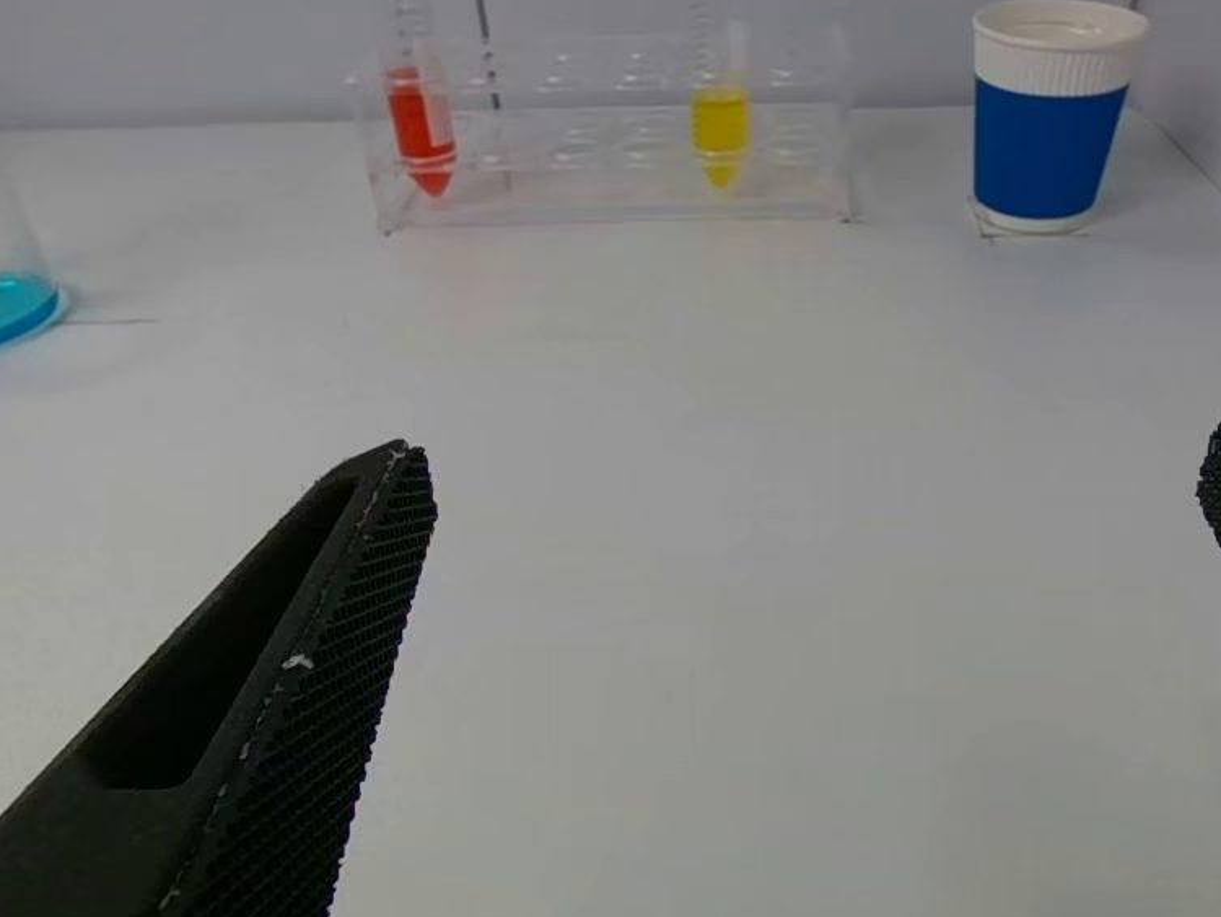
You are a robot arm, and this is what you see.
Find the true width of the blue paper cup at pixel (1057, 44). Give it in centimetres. 6.2
